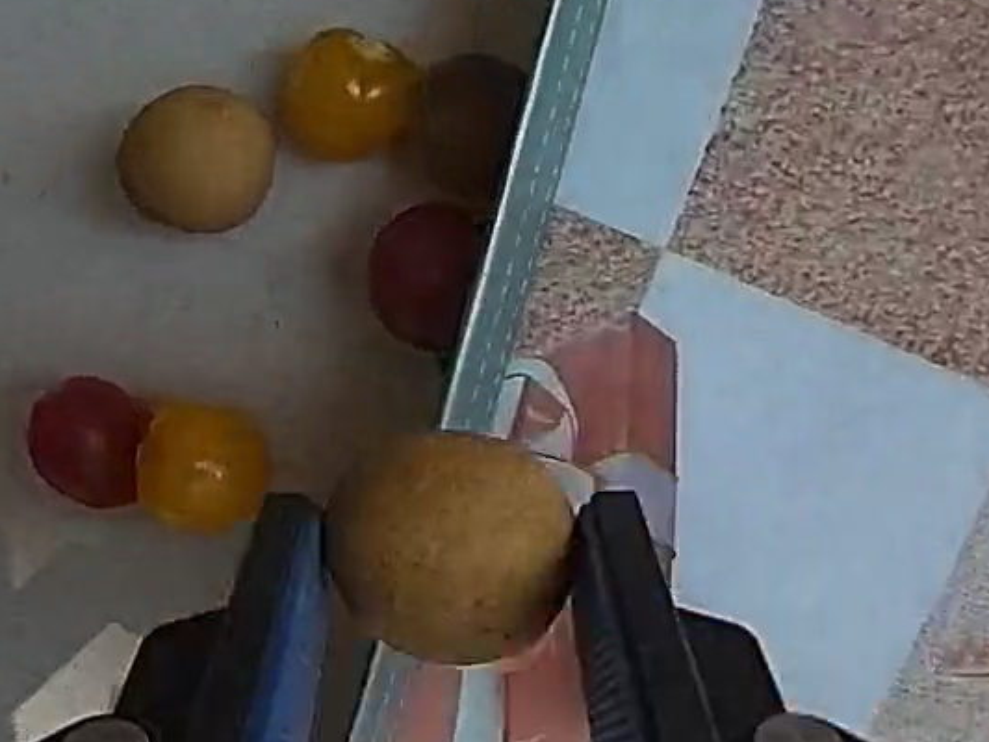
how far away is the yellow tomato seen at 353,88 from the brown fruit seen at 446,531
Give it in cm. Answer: Roughly 9.0 cm
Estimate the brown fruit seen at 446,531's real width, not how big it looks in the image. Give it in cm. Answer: Roughly 2.5 cm
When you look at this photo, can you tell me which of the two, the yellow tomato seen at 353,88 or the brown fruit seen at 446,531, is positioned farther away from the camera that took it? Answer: The yellow tomato
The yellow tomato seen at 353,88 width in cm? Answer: Roughly 2.2 cm
